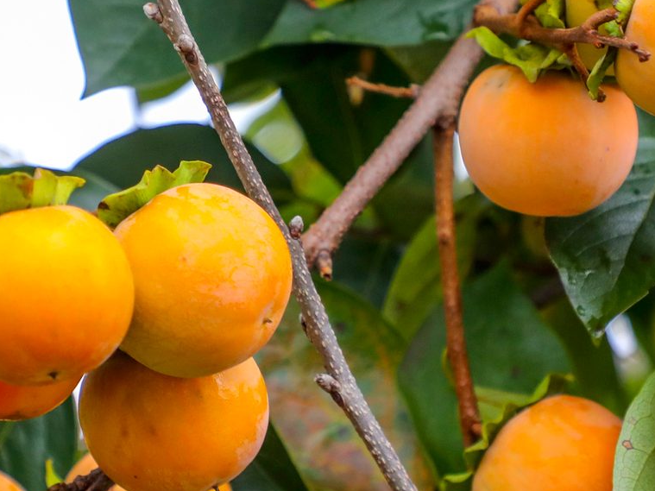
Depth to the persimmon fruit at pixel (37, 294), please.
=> Maybe 61.2 centimetres.
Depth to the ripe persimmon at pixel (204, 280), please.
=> Maybe 63.3 centimetres.
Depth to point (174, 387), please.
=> Maybe 67.1 centimetres.
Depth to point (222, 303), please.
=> Maybe 63.4 centimetres.
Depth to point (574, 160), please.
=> Maybe 74.2 centimetres.
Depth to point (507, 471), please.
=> Maybe 77.9 centimetres.
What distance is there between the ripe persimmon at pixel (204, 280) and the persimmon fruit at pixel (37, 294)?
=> Around 5.6 centimetres, point to point.
